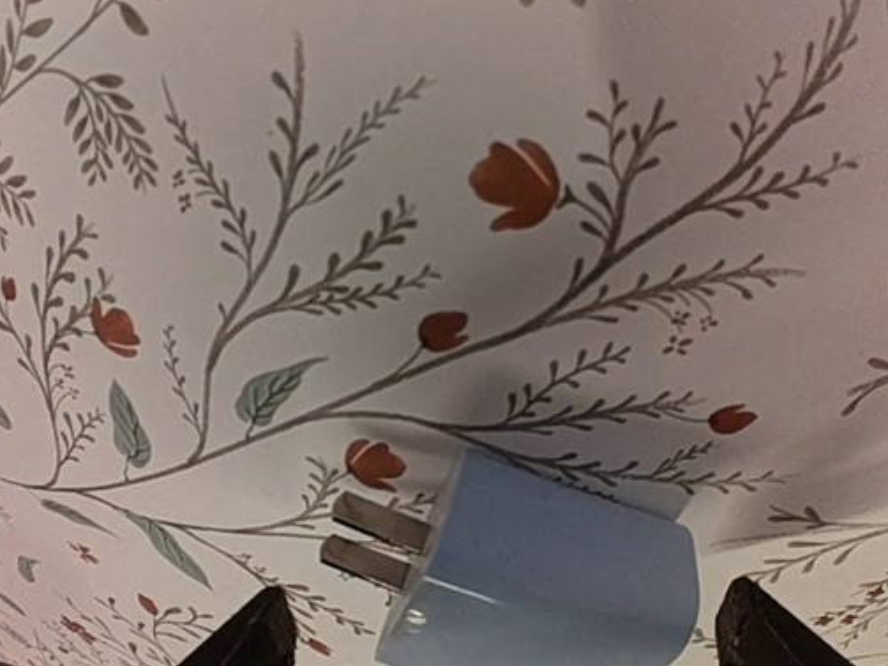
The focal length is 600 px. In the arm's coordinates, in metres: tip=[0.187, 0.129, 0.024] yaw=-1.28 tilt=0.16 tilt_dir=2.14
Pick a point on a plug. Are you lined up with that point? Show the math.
Plug: at (549, 596)
Going straight down, the gripper lands at: (505, 619)
Offset right in the picture: about 0.007 m
Offset up in the picture: about 0.018 m
Picture right, in the arm's axes = (cos(yaw), sin(yaw)) = (cos(-1.28), sin(-1.28)) = (0.287, -0.958)
Picture up, in the arm's axes = (-sin(yaw), cos(yaw)) = (0.958, 0.287)
Move = offset right * picture right + offset up * picture up = 0.007 * (0.287, -0.958) + 0.018 * (0.958, 0.287) = (0.019, -0.002) m
Target = tip + move = (0.187, 0.129) + (0.019, -0.002) = (0.206, 0.127) m
Distance to move = sqrt(0.019^2 + (-0.002)^2) = 0.019 m
Lined up (within 0.02 m)? 0.019 < 0.02, so yes
